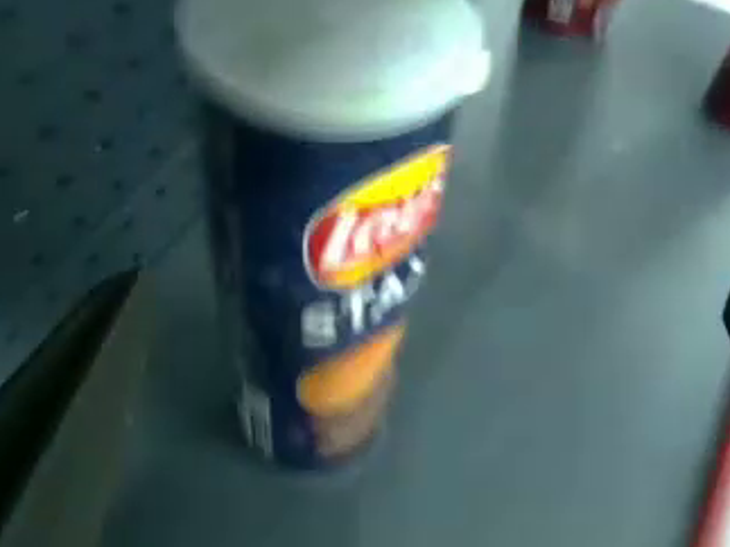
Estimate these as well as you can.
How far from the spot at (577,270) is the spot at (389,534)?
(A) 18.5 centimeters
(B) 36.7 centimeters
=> A
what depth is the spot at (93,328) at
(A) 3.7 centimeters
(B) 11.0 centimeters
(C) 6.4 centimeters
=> B
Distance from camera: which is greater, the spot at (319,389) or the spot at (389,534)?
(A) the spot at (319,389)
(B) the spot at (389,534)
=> B
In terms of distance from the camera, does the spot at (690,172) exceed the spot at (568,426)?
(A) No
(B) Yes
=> B
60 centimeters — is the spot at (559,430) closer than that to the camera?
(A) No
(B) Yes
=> B
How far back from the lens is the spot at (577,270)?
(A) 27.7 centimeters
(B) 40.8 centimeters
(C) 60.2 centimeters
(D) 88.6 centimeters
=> B
